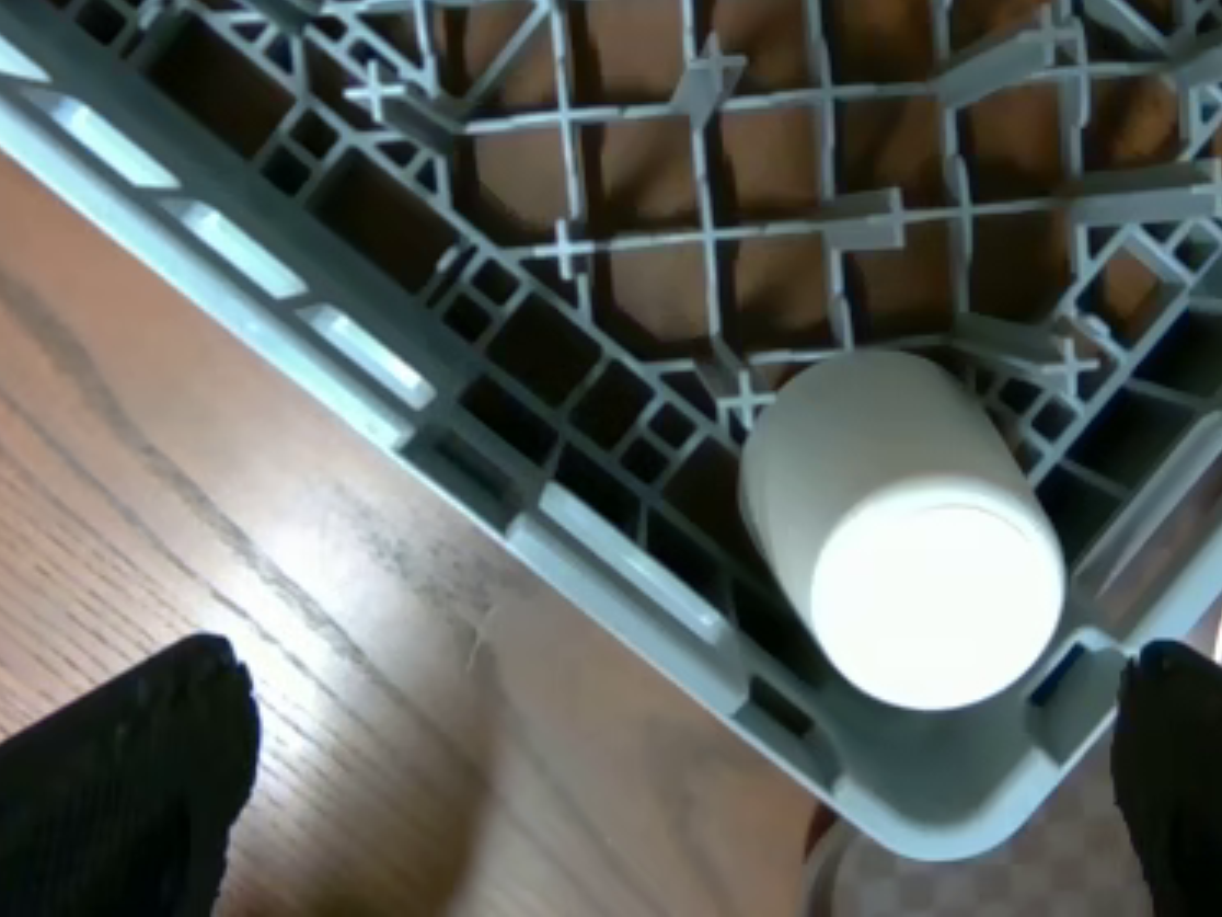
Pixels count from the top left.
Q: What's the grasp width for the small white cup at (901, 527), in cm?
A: 5.9
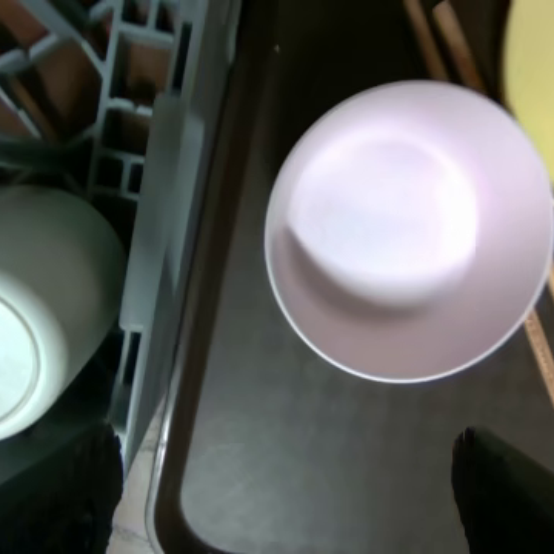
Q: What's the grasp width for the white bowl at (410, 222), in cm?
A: 12.0
